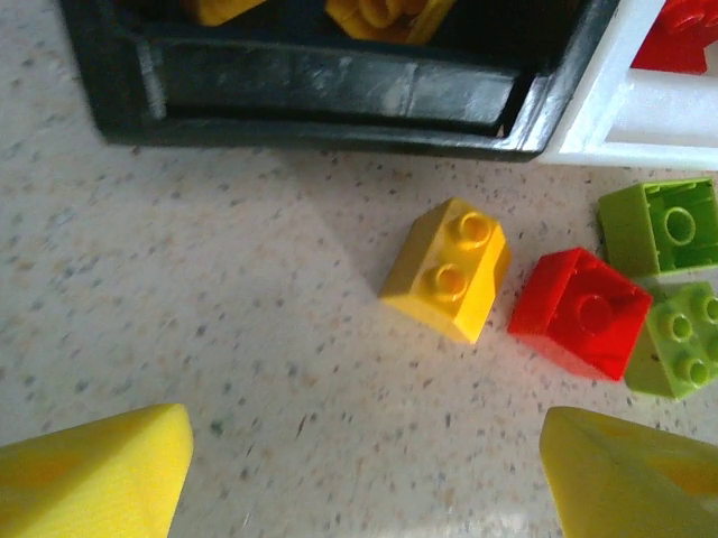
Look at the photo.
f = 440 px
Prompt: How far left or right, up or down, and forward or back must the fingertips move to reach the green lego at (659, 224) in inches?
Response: right: 4.0 in, up: 0.7 in, forward: 2.9 in

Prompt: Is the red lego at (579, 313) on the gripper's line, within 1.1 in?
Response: no

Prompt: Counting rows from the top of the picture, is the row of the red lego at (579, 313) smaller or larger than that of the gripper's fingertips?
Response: smaller

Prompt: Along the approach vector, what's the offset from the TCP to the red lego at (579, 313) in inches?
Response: about 1.9 in

